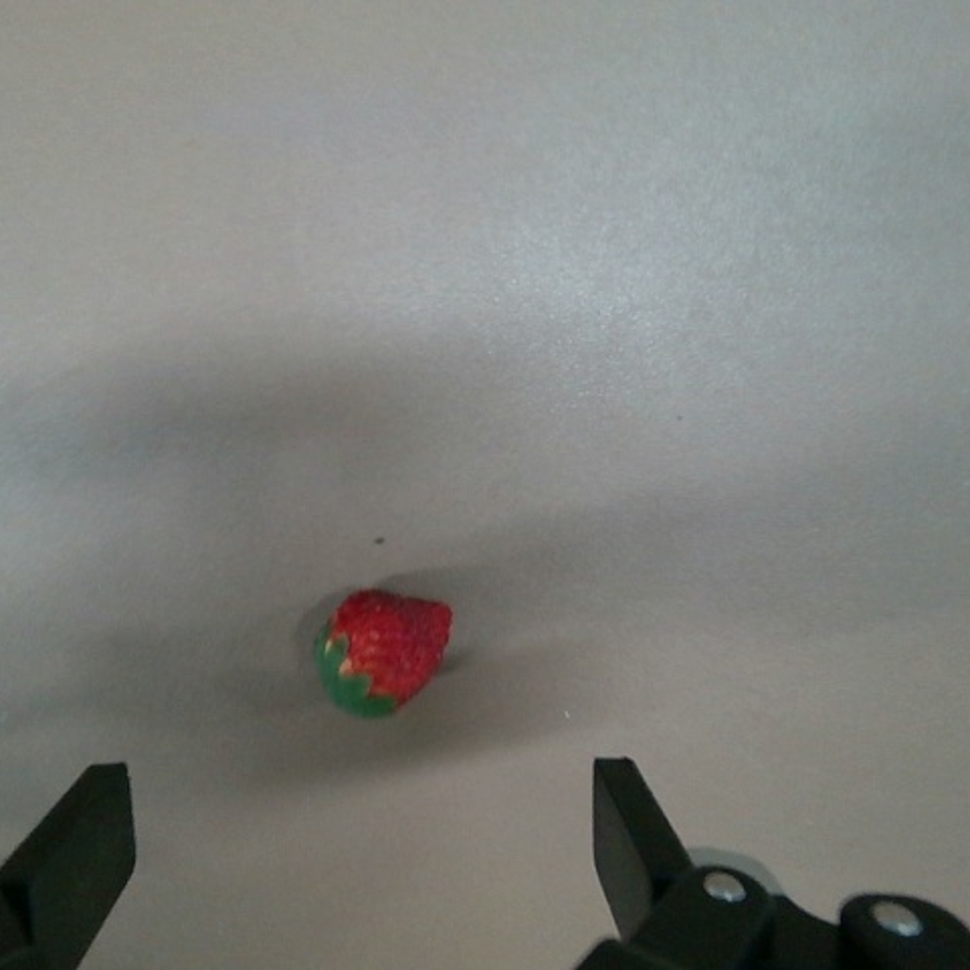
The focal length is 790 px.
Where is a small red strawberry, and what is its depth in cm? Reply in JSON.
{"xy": [380, 645], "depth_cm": 20.3}
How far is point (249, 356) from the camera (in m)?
0.211
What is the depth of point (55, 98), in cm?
20.0
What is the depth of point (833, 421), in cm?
20.9
